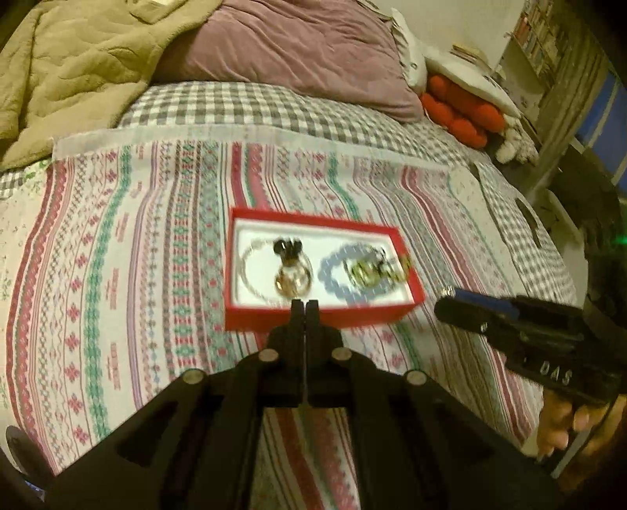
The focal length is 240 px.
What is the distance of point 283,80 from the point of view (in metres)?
0.47

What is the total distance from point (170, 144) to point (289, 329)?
292 mm

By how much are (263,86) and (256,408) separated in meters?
0.53

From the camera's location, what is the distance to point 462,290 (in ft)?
0.48

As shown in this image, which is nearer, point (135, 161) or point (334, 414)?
point (334, 414)

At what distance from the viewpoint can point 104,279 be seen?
167 millimetres

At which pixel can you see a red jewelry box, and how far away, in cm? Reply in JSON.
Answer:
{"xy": [274, 316], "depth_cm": 16.7}

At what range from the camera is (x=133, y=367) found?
0.14m

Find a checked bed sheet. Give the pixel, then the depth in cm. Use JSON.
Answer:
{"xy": [243, 106], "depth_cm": 34.5}

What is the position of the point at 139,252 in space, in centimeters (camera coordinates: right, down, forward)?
(-15.9, 0.5, 19.6)

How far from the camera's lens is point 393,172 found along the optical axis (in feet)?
1.36

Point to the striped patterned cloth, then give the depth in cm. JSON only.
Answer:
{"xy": [118, 255], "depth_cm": 18.5}

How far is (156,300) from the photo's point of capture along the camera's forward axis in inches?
6.99

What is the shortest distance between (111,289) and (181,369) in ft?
0.32

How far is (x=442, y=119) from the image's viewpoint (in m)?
0.73

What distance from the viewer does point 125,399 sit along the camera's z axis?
122 mm

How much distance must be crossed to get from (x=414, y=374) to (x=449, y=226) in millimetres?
409

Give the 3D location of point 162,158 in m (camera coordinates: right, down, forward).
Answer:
(-0.185, -0.116, 0.262)

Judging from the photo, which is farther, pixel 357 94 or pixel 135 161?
pixel 357 94

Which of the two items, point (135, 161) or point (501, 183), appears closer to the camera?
point (135, 161)
